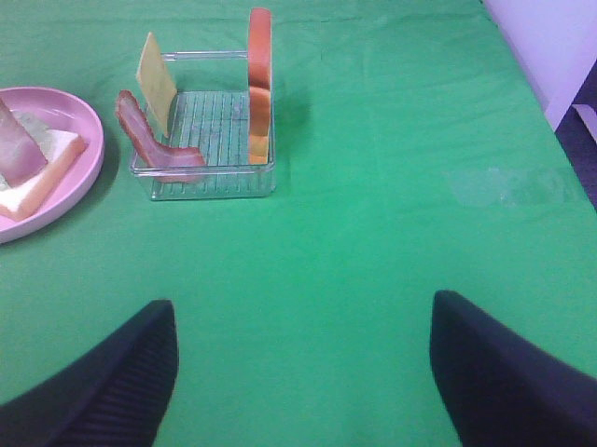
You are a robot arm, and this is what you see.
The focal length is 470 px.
how far away is the point at (507, 312) from the point at (416, 212)
Report lengths in meters. A rough figure will do.

0.12 metres

At what distance from the camera does the point at (416, 212) appear, in meters? A rough figure will do.

0.45 metres

I want to know how far the point at (447, 419) is from the camera. Report lengths in meters. A rough figure will do.

0.33 metres

How far does the camera sit from the point at (507, 312), in meters? A rough figure will do.

0.38 metres

what depth is the point at (198, 409) at
Report lengths in meters. A rough figure will do.

0.33 metres

From where this photo was taken, how far away is the point at (225, 71), in meters? A rough figure will do.

0.60 metres

